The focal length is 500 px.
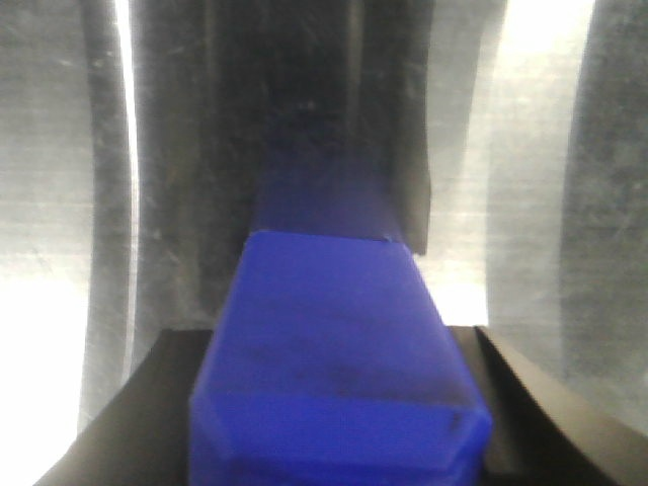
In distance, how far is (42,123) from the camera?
0.401ft

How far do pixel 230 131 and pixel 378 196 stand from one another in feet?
0.14

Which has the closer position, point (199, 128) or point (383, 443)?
point (383, 443)

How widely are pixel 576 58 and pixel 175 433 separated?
4.88 inches

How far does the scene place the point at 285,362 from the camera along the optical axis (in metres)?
0.07

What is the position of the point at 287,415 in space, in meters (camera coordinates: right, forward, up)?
(-0.005, 0.063, -0.024)

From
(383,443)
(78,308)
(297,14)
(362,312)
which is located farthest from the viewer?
(78,308)

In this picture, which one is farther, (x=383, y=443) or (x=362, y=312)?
(x=362, y=312)

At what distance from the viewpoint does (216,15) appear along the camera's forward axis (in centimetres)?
11.7

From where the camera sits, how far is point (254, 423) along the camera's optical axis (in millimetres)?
63

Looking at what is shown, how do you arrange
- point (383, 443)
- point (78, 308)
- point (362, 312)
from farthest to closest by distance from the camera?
1. point (78, 308)
2. point (362, 312)
3. point (383, 443)

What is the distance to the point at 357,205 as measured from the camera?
0.13 meters

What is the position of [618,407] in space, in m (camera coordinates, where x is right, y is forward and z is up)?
(0.094, 0.161, -0.059)

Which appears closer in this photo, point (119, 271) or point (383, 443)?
point (383, 443)

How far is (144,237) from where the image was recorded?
0.13 m

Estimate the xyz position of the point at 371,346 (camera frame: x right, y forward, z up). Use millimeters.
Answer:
(7, 76, -19)

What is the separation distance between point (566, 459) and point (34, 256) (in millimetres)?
129

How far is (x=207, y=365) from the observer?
68mm

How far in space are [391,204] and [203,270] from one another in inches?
2.13

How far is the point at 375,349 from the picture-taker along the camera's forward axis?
0.247 feet

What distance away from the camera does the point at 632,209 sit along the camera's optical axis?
13.9 cm

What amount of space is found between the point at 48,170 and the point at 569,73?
0.441 ft
